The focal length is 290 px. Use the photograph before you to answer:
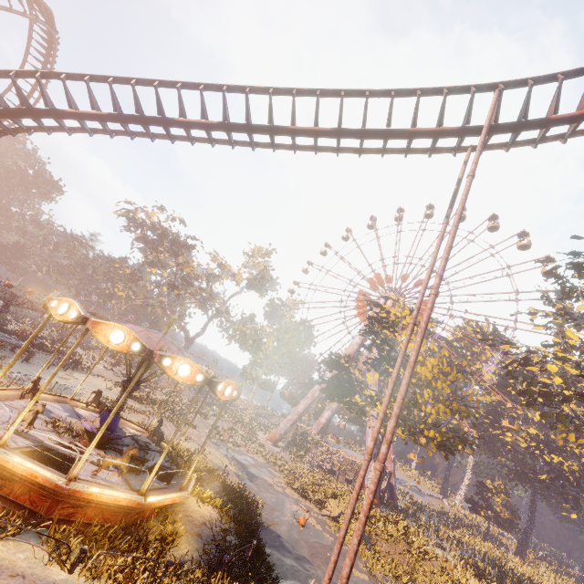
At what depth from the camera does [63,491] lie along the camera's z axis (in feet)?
22.9

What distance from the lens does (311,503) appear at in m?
23.8

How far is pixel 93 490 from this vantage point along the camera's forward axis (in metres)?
7.40

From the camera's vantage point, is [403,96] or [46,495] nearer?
[46,495]

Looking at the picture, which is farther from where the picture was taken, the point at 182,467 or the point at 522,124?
the point at 182,467

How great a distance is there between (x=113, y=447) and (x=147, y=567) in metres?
4.94

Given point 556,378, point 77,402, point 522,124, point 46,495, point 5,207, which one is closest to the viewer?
point 46,495

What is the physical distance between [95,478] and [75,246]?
88.8 meters

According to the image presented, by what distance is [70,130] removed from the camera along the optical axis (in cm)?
1312

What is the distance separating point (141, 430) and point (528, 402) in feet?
96.5

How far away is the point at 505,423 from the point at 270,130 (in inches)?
1527

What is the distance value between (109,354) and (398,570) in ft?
154

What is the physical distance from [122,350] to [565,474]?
5474 cm

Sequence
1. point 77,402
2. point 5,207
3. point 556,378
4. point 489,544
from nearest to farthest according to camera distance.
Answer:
point 77,402
point 556,378
point 489,544
point 5,207

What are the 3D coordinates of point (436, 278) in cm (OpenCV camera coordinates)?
(353, -32, 713)

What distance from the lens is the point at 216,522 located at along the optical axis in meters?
10.1

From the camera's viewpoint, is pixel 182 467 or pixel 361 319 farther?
pixel 361 319

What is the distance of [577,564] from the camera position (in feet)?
239

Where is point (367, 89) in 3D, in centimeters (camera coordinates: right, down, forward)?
(273, -732, 1057)

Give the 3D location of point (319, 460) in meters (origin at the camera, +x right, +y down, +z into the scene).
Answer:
(3.55, 21.49, 37.28)

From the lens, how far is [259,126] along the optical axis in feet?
37.1

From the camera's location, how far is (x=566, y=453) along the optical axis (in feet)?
129

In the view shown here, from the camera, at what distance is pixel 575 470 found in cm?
4159
